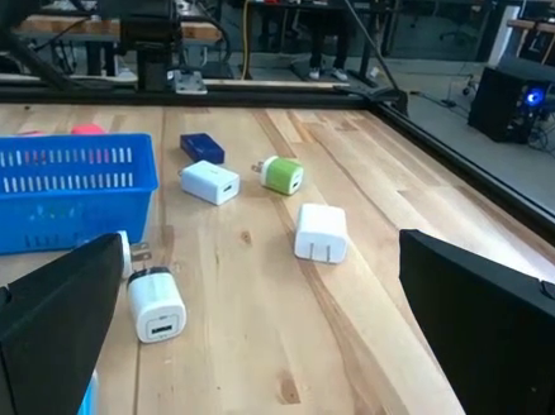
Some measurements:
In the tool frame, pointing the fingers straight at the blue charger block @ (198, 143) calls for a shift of 5.1 centimetres left and 7.2 centimetres down.
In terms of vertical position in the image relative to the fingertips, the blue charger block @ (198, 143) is further up.
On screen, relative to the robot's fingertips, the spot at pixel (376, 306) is lower.
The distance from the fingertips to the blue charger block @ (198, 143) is 38.9 centimetres.
